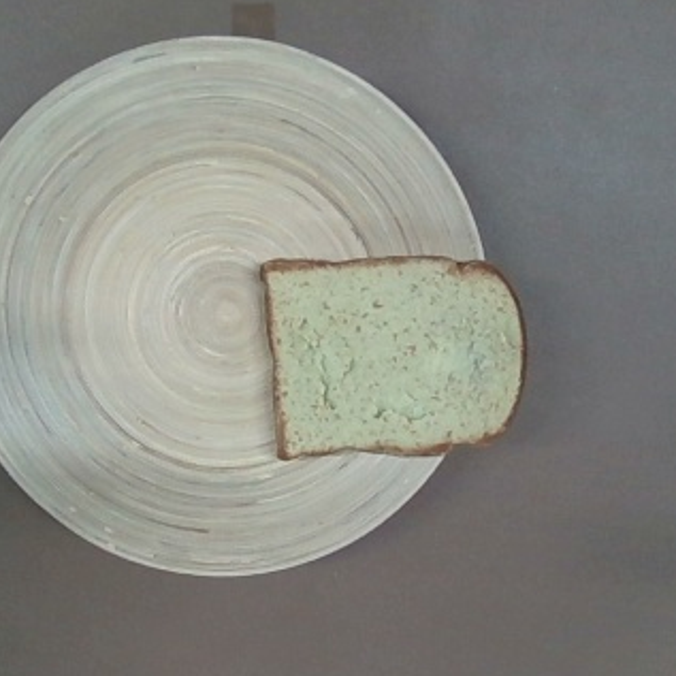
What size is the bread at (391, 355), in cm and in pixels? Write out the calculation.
True size ≈ 13.9 cm
Opposite edges: (274, 359), (526, 351)
Size in pixels = sqrt((526 - 274)^2 + (359 - 351)^2) = 252 px
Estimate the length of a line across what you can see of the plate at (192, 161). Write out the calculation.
True size ≈ 29.9 cm
Opposite edges: (152, 566), (261, 42)
Size in pixels = sqrt((261 - 152)^2 + (566 - 42)^2) = 535 px
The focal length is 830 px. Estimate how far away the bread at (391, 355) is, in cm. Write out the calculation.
Depth = focal length * true size / size in pixels = 830 * 13.9 / 252 = 45.8 cm
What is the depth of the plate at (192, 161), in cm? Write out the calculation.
Depth = focal length * true size / size in pixels = 830 * 29.9 / 535 = 46.4 cm
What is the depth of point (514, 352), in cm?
44.1
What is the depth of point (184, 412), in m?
0.501
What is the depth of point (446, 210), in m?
0.451
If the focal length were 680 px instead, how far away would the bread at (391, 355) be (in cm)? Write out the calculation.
Depth = focal length * true size / size in pixels = 680 * 13.9 / 252 = 37.5 cm
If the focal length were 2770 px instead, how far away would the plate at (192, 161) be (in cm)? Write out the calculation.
Depth = focal length * true size / size in pixels = 2770 * 29.9 / 535 = 154.8 cm
